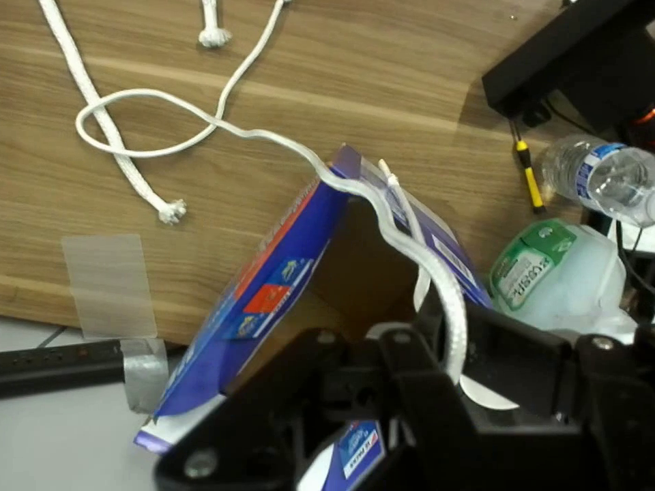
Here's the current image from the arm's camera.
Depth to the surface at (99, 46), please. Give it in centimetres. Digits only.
53.5
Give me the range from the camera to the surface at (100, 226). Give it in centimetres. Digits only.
59.7
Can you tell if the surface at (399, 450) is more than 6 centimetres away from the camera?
yep
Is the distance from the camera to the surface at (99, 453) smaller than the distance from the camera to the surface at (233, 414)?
nope
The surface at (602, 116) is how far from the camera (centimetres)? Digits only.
47.6
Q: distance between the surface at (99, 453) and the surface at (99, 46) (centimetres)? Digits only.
40.8
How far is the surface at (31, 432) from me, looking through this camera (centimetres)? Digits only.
49.8
